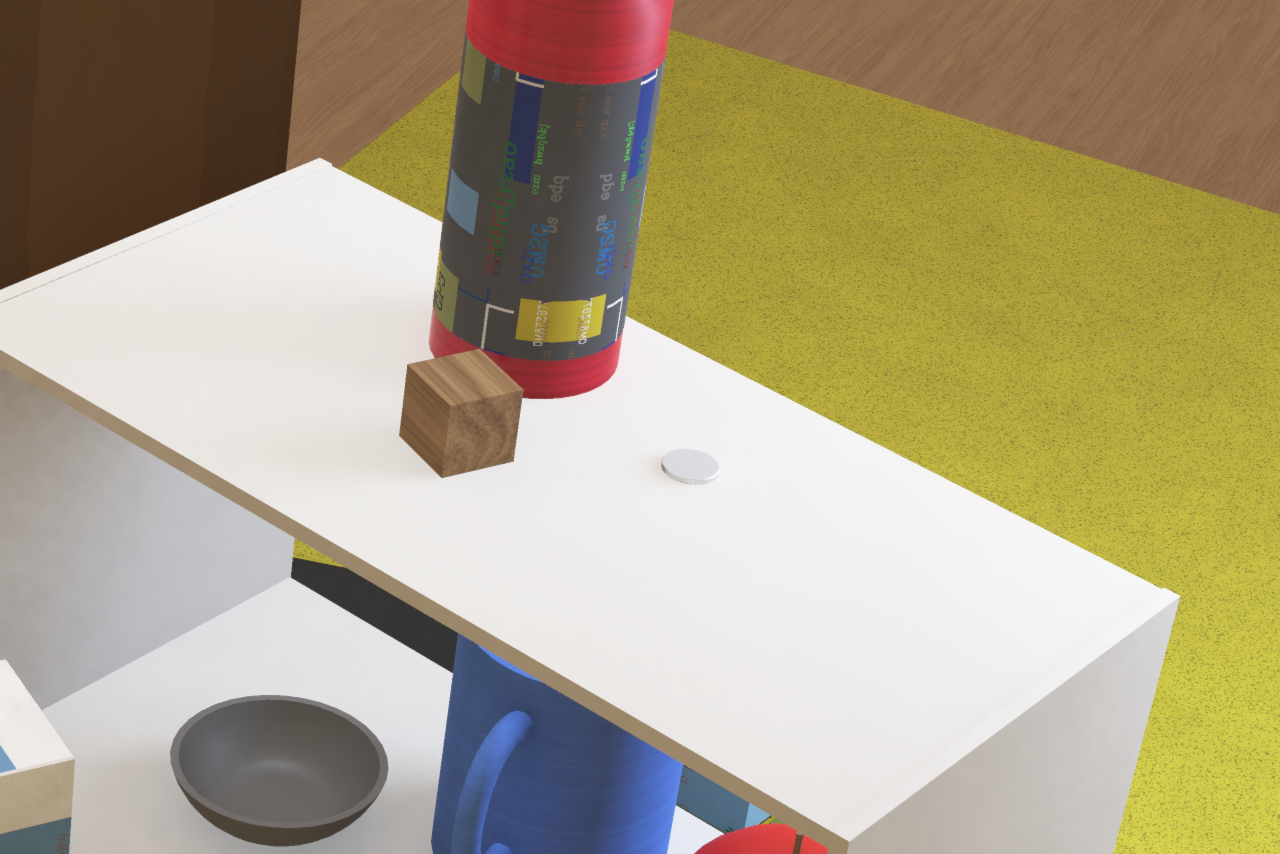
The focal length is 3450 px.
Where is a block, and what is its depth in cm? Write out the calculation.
Location: (460, 413)
Edge pixels: (400, 426), (521, 400)
Apparent size = √((521 - 400)² + (426 - 400)²) = 124 px
Actual size ≈ 4.2 cm
Depth = focal length · actual size / apparent size = 3450 · 4.2 / 124 = 116.9 cm
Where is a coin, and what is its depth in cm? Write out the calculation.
Location: (690, 466)
Edge pixels: (662, 461), (718, 472)
Apparent size = √((718 - 662)² + (472 - 461)²) = 57 px
Actual size ≈ 1.9 cm
Depth = focal length · actual size / apparent size = 3450 · 1.9 / 57 = 115.0 cm
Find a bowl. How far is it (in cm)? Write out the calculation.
Location: (278, 768)
Edge pixels: (173, 771), (387, 771)
Apparent size = 387 - 173 = 214 px
Actual size ≈ 7.6 cm
Depth = focal length · actual size / apparent size = 3450 · 7.6 / 214 = 122.5 cm
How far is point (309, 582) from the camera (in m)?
1.579
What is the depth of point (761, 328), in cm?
198.6
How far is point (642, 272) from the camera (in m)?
2.024
